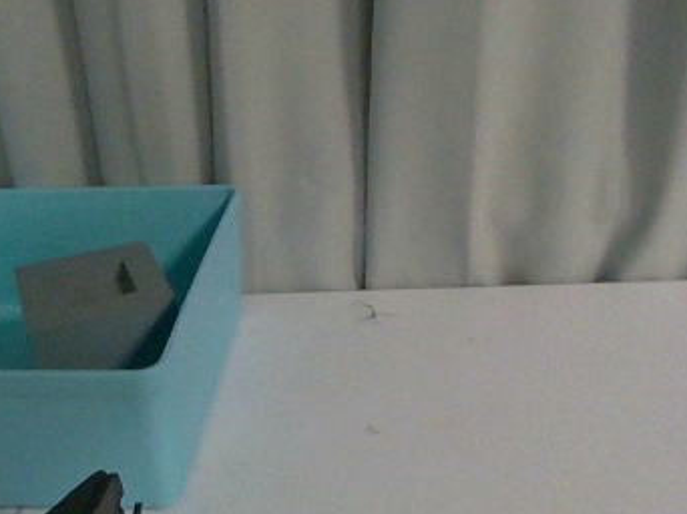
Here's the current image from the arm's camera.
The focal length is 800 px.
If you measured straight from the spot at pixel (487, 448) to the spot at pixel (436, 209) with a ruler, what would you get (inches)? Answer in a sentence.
The spot at pixel (487, 448) and the spot at pixel (436, 209) sit about 8.0 inches from each other.
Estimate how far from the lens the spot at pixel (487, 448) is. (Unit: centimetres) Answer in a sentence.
Seen from the camera, the spot at pixel (487, 448) lies at a depth of 48.6 centimetres.
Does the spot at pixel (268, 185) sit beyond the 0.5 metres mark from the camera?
yes
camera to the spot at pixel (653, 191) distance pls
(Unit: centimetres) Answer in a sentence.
Relative to the camera, the spot at pixel (653, 191) sits at a depth of 61.5 centimetres.
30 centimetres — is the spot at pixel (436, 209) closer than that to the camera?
no
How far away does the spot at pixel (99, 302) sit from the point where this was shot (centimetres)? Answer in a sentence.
The estimated depth of the spot at pixel (99, 302) from the camera is 49.1 centimetres.
